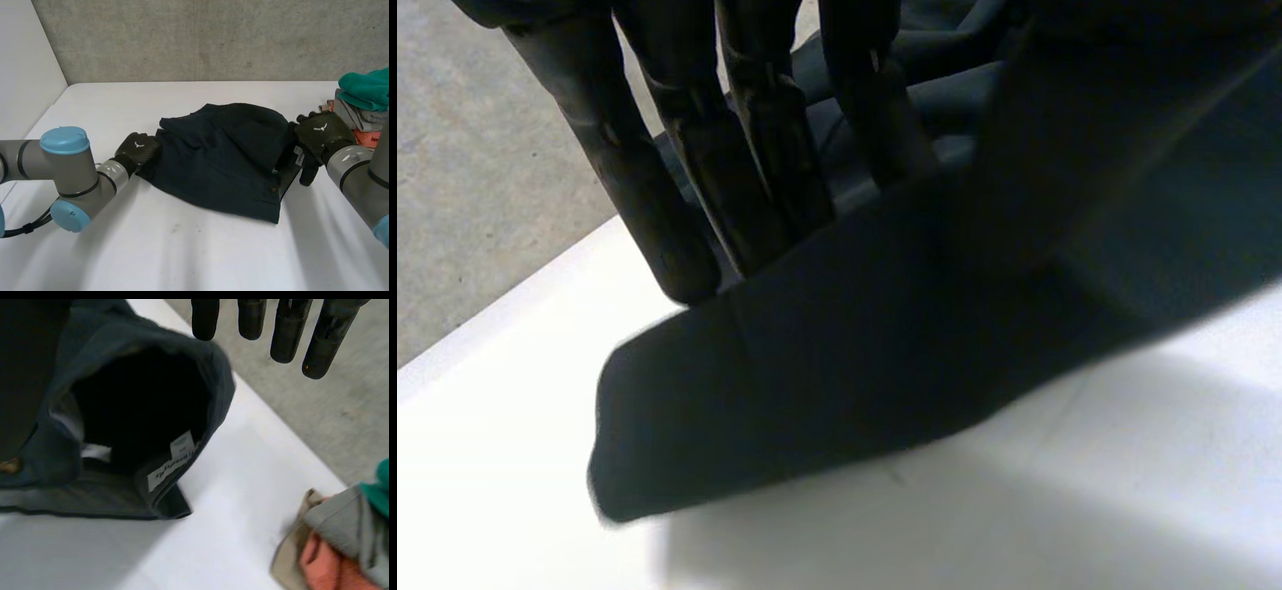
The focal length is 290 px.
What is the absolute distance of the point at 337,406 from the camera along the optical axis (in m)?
0.62

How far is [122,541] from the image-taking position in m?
0.23

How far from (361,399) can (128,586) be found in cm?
59.0

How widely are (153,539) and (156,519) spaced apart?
2.0 centimetres

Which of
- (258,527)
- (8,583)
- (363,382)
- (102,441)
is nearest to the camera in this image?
(8,583)

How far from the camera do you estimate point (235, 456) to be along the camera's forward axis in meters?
0.42

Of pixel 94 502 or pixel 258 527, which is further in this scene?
pixel 258 527

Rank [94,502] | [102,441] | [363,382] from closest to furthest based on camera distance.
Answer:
[94,502] < [102,441] < [363,382]

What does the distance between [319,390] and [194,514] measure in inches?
18.50

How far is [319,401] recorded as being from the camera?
637 millimetres

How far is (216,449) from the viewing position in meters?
0.40

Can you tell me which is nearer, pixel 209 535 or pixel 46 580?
pixel 46 580

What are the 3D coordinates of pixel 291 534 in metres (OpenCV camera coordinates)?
(0.118, 0.110, 0.354)

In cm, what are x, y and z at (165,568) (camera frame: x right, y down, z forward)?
(-2.3, 10.1, 23.5)

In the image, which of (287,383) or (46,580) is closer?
(46,580)

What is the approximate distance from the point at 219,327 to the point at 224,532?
0.52 meters

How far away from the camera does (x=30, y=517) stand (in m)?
0.20

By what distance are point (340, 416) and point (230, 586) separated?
19.65 inches

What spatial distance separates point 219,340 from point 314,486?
0.39 metres

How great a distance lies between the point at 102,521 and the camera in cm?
22.7

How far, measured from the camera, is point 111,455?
26.3 cm

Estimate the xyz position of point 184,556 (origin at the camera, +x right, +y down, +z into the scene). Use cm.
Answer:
(-0.9, 9.8, 25.4)

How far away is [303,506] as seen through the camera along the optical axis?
1.473ft
